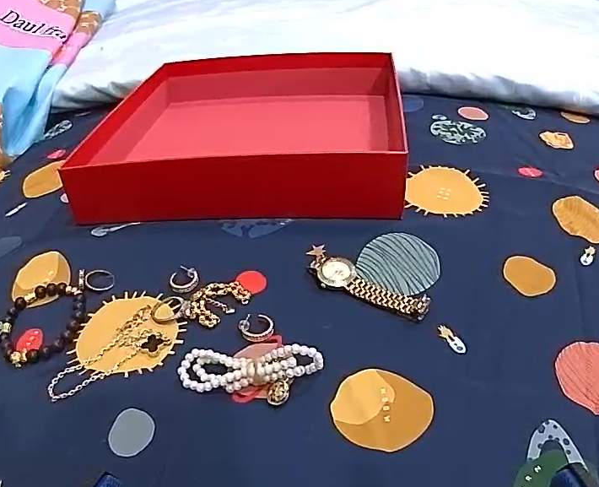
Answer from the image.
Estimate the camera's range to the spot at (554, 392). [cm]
22.6 cm

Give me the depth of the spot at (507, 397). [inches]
8.9 in

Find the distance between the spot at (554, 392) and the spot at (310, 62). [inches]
16.0 in

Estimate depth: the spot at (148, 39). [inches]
25.9 in

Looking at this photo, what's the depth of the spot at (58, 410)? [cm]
23.7 cm

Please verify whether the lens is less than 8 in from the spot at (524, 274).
No

